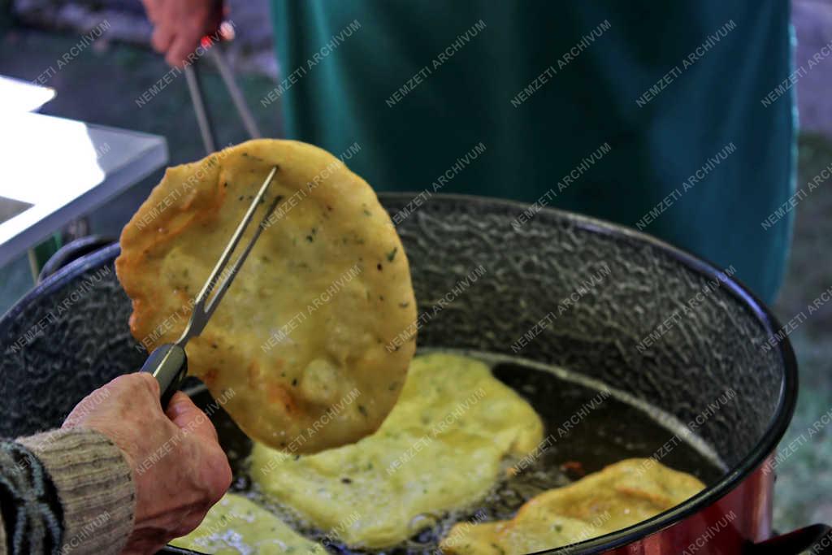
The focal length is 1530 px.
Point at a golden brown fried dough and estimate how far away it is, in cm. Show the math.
Location: (280, 293)
Edge pixels: (178, 166), (380, 423)
Size in the image = sqrt((380 - 178)^2 + (423 - 166)^2) = 327 px
True size: about 22.9 cm
Depth = focal length * true size / size in the image = 1530 * 22.9 / 327 = 107.1 cm
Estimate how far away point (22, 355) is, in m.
1.08
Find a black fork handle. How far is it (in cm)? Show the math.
Location: (167, 370)
Edge pixels: (166, 408), (167, 343)
Size in the image = sqrt((167 - 166)^2 + (408 - 343)^2) = 65 px
True size: about 3.7 cm
Depth = focal length * true size / size in the image = 1530 * 3.7 / 65 = 87.1 cm
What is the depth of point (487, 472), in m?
1.17
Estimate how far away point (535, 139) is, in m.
1.45
